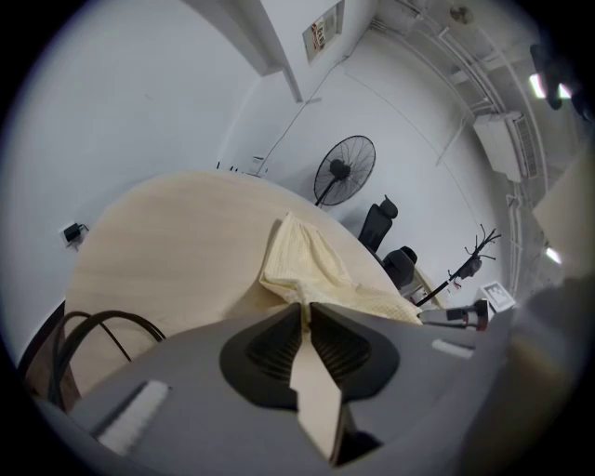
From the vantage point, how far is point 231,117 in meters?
0.76

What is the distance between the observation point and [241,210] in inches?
13.97

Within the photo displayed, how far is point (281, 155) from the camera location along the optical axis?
1.56 m

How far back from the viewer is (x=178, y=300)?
0.13 metres

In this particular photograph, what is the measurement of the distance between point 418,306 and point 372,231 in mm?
1023

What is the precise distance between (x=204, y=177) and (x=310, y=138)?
1.49 meters

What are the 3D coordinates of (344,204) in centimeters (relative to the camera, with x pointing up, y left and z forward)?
(39.5, -56.4, 177.4)

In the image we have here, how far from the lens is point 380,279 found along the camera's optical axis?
0.55 m

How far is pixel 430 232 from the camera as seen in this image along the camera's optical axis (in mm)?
1752

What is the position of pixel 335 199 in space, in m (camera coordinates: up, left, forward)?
(0.399, -0.376, 1.517)

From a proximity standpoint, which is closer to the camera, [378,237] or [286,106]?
[286,106]

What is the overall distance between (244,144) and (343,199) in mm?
1170

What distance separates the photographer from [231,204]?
0.35 m

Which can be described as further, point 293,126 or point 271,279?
point 293,126

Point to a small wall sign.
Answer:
(320, 21)

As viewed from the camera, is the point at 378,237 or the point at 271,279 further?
the point at 378,237

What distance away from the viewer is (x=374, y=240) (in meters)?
1.46

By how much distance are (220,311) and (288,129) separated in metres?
1.84
